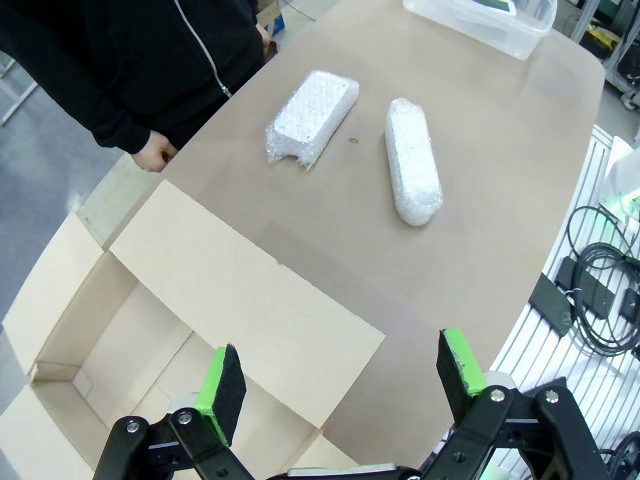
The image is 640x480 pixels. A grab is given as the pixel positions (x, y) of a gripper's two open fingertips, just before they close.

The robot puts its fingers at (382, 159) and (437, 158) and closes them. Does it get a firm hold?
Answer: Yes

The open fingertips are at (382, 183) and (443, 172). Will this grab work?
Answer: Yes

